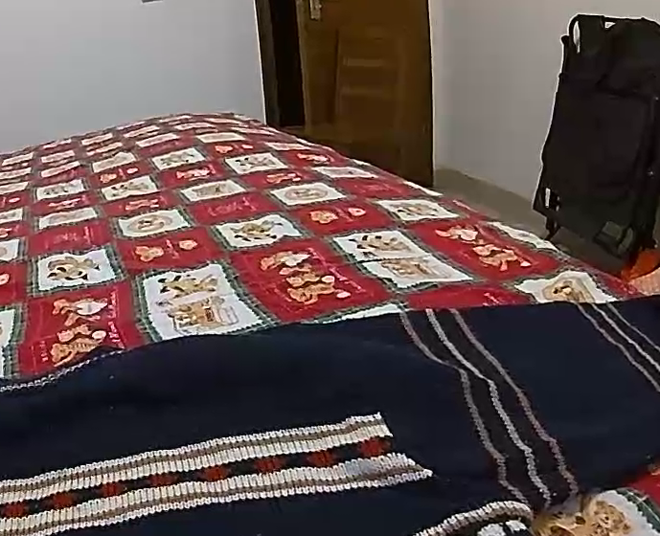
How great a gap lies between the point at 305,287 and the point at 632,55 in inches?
70.29

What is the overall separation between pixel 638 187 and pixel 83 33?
201.0cm

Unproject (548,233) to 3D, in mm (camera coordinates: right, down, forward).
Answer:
(860, -166, 2209)

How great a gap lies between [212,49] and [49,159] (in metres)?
1.386

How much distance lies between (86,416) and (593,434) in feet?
0.923

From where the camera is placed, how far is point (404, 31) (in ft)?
8.281

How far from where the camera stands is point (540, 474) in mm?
265

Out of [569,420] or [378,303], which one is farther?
[378,303]

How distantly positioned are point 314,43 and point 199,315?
210.1 centimetres

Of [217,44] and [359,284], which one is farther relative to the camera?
[217,44]

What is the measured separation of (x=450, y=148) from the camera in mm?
2908

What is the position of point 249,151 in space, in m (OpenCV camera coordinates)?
(-0.124, -0.191, 0.941)

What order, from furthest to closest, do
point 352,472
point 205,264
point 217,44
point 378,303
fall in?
point 217,44 > point 205,264 > point 378,303 > point 352,472

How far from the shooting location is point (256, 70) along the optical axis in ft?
8.090

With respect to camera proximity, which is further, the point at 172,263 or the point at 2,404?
the point at 172,263

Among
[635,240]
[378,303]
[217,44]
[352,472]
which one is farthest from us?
[217,44]

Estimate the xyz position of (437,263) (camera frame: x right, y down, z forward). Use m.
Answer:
(0.097, -0.006, 0.530)

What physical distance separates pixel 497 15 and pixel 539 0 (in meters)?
0.270

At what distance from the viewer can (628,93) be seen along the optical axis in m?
1.733

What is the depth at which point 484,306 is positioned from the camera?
1.385 ft

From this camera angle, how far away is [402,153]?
2.456 metres

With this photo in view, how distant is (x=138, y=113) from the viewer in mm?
2214

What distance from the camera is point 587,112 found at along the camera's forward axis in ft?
6.296
